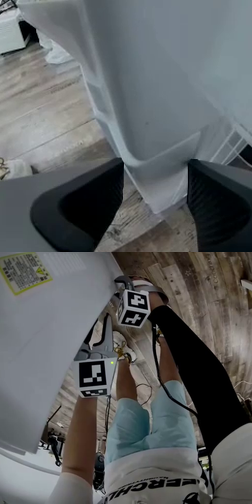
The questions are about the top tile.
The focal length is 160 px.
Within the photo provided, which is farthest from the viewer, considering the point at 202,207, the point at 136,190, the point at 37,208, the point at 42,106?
the point at 42,106

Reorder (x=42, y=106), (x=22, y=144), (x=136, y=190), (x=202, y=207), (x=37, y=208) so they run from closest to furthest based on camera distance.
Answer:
(x=37, y=208)
(x=202, y=207)
(x=136, y=190)
(x=22, y=144)
(x=42, y=106)

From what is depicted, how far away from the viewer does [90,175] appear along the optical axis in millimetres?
80

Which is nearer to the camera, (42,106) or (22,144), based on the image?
(22,144)

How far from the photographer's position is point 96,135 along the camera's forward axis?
0.547 m

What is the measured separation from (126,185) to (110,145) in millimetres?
141

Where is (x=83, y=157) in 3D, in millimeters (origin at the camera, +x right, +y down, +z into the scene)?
(-136, 101, 509)

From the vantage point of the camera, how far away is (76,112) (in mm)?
621

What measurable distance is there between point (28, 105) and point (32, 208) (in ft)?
2.507

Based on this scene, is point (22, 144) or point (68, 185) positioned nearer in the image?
point (68, 185)

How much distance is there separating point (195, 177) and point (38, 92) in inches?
32.15

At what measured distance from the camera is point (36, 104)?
68.0 cm

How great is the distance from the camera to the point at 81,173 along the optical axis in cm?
8.0

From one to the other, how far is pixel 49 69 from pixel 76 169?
0.923m

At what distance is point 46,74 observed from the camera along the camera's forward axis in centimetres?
80.6

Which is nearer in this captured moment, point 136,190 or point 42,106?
point 136,190

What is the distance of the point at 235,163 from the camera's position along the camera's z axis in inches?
15.58

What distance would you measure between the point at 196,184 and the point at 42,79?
2.918 feet

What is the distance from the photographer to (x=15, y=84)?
805 millimetres

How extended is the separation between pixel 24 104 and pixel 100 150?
0.466 m

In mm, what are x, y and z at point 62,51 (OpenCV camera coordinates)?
(-390, -419, 833)

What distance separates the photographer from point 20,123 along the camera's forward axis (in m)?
0.630

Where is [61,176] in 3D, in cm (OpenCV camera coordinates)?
(-3.1, 2.5, 7.6)
